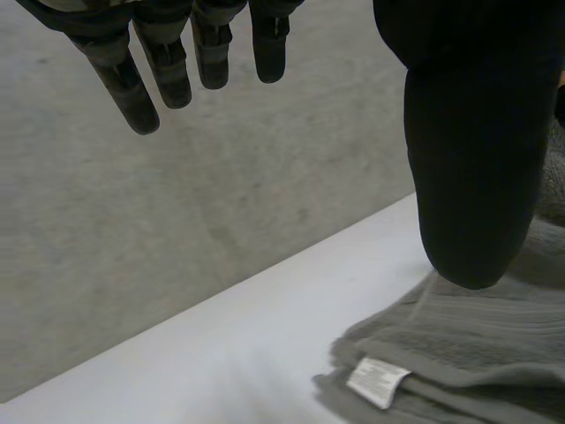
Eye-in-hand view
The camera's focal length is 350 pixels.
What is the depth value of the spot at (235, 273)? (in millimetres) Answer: 700 mm
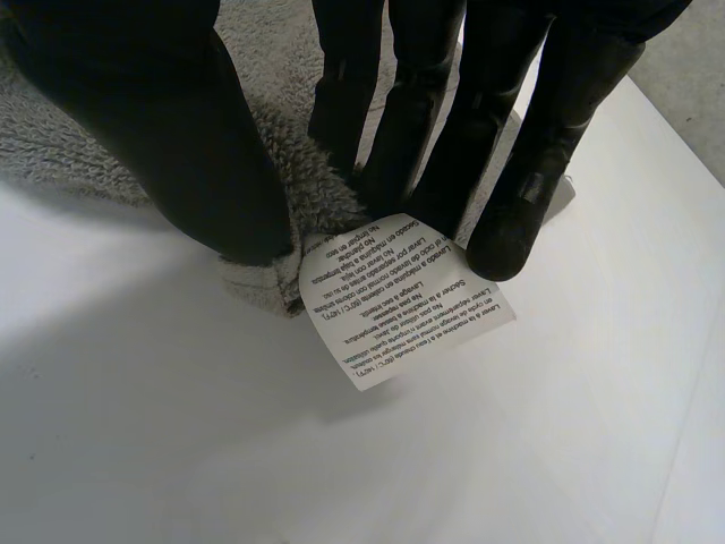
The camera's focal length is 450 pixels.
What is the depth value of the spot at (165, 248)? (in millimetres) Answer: 150 mm
